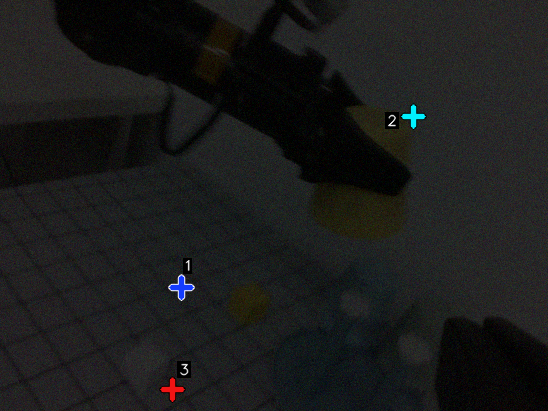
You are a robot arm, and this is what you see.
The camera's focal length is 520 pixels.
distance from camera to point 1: 0.57 meters
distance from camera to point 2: 0.58 meters
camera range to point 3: 0.46 meters
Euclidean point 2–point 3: 0.38 meters
